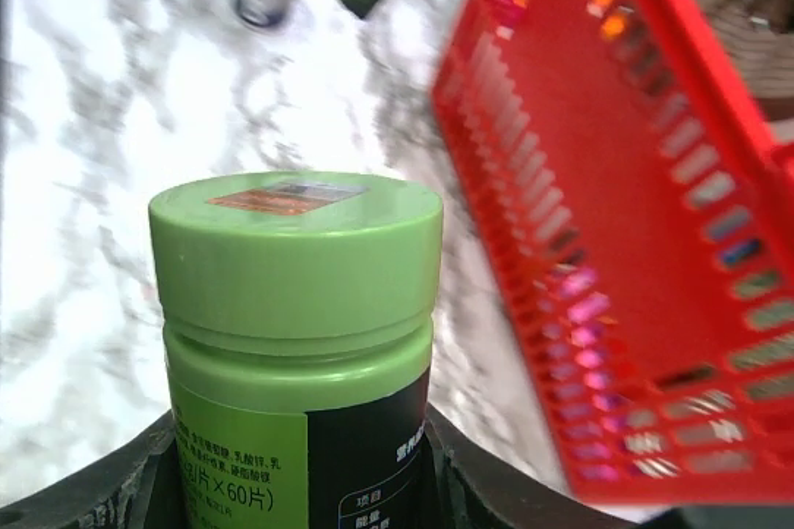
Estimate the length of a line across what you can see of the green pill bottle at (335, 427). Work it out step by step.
Physical size: about 4.3 cm
Edges: (177, 427), (422, 427)
Apparent size = 422 - 177 = 245 px
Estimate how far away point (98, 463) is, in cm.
10.1
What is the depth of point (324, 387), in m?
0.09
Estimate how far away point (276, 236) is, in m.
0.08
